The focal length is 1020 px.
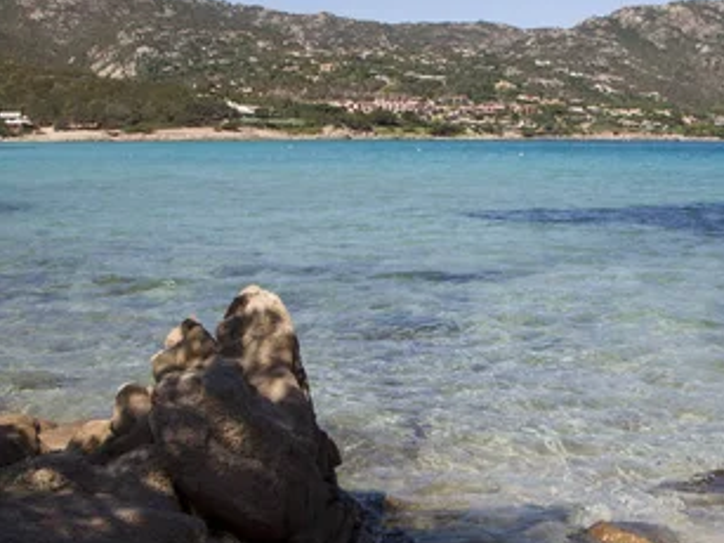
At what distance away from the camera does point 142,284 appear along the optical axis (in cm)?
1747

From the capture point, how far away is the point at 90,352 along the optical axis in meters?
12.1

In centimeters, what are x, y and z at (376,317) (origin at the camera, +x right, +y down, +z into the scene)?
(21, 65, 1435)

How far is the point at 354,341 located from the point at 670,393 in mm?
4294

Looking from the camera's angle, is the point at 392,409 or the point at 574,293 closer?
the point at 392,409

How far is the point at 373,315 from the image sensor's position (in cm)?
1454

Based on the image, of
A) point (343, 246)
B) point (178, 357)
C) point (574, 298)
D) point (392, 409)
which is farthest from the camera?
point (343, 246)

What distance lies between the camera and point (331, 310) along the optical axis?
14953mm

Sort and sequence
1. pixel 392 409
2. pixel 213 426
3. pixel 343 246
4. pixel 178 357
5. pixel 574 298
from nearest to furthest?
1. pixel 213 426
2. pixel 178 357
3. pixel 392 409
4. pixel 574 298
5. pixel 343 246

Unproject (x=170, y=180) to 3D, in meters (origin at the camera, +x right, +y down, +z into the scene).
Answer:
(-8.77, -4.19, 49.35)

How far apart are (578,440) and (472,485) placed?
55.9 inches

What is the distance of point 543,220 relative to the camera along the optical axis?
30.2 metres

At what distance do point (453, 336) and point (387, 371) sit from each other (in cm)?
213

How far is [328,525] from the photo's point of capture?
5859 millimetres

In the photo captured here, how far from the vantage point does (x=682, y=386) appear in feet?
33.2

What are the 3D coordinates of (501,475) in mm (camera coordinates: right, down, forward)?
(1048, 1544, 7580)

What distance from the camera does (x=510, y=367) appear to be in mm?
11110

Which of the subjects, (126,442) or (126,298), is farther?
(126,298)

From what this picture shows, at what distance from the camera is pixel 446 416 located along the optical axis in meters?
9.15

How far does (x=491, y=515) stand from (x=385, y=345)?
5.71 metres

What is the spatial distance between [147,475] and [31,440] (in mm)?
1945

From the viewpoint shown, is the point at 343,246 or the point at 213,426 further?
the point at 343,246

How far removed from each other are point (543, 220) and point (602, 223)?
1.79m
